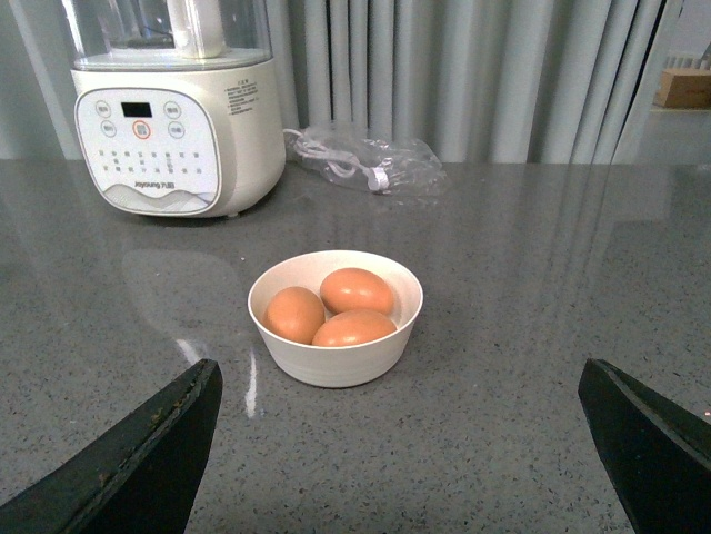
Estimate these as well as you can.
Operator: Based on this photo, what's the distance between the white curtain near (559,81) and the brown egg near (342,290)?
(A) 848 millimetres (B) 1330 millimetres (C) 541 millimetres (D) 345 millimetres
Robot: (C)
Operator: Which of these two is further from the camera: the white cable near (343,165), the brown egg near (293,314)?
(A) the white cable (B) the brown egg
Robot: (A)
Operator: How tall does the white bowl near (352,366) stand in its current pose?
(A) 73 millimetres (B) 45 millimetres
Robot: (B)
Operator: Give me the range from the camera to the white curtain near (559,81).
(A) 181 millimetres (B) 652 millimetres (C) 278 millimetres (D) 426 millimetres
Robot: (B)
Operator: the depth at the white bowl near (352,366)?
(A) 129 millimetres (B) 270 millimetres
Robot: (B)
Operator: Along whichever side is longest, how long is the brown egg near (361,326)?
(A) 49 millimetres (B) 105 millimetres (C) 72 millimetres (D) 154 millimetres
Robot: (A)
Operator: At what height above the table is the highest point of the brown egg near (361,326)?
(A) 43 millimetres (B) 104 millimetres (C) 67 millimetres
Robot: (A)
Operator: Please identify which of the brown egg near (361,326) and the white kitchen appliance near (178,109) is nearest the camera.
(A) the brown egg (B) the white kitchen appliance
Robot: (A)
